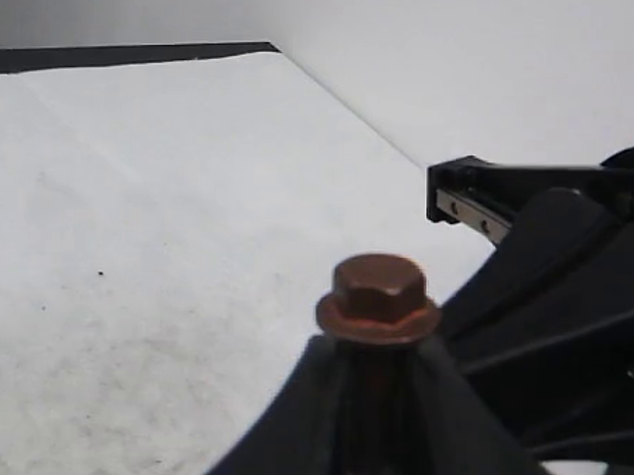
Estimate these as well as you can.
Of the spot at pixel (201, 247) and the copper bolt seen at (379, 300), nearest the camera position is the copper bolt seen at (379, 300).
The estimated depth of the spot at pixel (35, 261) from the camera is 48.0 centimeters.
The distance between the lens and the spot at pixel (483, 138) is 78.9 centimeters.
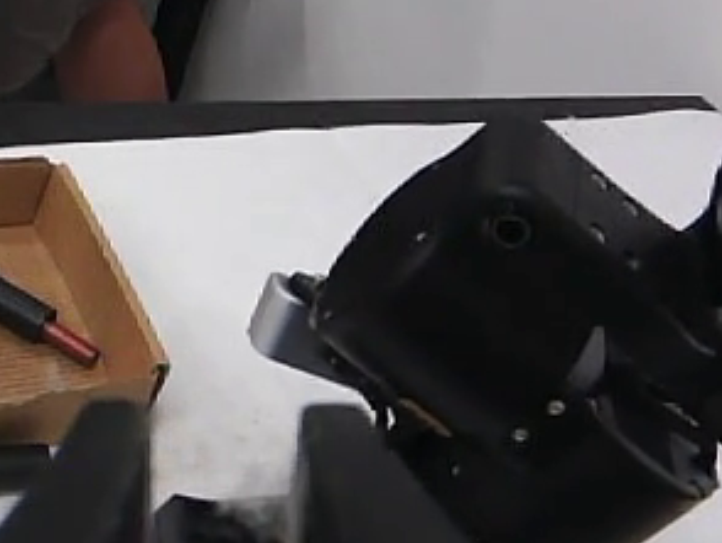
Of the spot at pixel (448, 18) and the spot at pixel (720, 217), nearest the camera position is the spot at pixel (720, 217).
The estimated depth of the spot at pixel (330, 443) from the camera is 10.8 centimeters.
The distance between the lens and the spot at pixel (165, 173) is 70.2 centimeters.
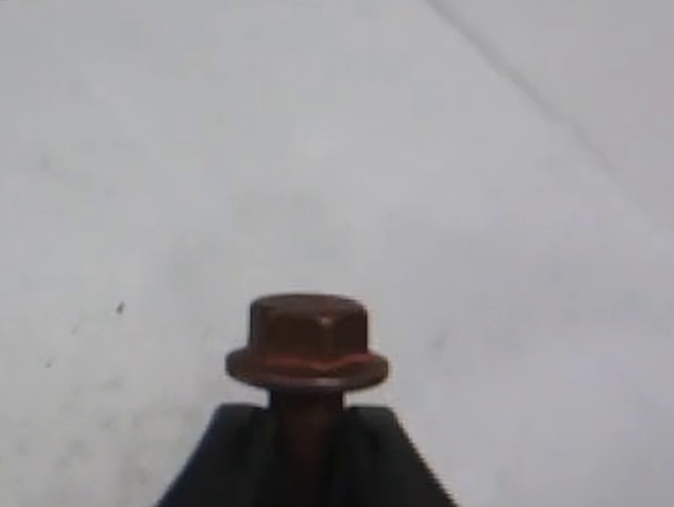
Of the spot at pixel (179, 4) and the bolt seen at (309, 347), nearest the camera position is the bolt seen at (309, 347).
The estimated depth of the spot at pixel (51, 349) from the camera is 43.9 centimeters.
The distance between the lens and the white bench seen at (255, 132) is 60.2 centimeters.
